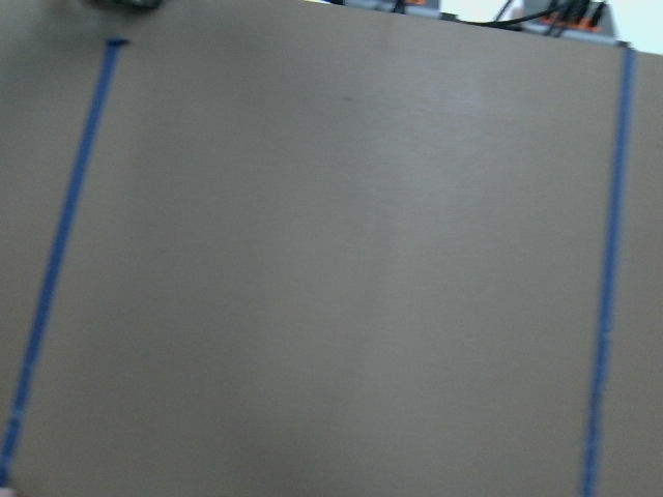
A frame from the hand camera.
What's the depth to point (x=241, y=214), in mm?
Around 351 millimeters.
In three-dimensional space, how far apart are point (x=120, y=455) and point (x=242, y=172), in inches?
The distance is about 8.3 inches.
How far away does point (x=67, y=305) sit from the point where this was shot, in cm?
It's about 33.4 centimeters away.
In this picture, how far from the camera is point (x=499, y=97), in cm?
That's 37.5 centimeters.
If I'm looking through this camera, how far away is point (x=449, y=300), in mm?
Roughly 347 millimeters from the viewpoint.
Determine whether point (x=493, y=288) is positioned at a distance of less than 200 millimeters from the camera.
no
